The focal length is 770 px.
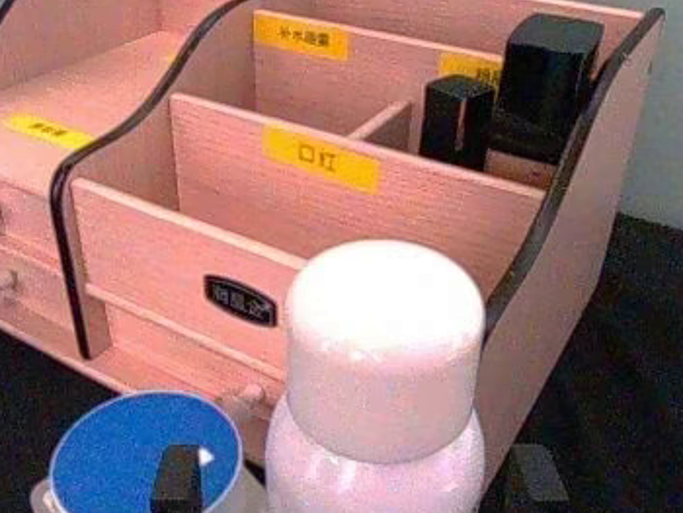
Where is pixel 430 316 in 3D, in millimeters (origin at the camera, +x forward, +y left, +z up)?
(130, -15, -10)

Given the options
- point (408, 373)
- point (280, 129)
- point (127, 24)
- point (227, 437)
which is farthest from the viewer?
point (127, 24)

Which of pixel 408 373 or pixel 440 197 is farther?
pixel 440 197

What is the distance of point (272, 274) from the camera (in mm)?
244

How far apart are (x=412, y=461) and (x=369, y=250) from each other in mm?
38

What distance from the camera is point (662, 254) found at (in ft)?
1.343

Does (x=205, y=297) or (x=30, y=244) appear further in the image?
(x=30, y=244)

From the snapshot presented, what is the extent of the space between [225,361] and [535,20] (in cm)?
16.5

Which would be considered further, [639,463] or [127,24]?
[127,24]

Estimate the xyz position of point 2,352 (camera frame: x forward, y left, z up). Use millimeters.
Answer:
(334, 149, -42)

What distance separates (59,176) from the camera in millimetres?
278

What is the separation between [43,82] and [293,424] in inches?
11.45

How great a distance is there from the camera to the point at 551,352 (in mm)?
313

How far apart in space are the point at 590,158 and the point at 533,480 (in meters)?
0.141

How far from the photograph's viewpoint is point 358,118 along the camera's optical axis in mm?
342

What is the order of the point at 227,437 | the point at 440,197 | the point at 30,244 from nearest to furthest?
the point at 227,437, the point at 440,197, the point at 30,244

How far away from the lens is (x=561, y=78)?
24.6 centimetres

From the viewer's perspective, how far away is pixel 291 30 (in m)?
0.336

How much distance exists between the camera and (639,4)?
40.1 centimetres

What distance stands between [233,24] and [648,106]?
23.6cm

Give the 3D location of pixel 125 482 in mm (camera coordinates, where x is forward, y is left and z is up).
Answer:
(210, 59, -62)

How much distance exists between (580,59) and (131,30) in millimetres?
278

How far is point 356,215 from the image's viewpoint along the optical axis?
28.8cm
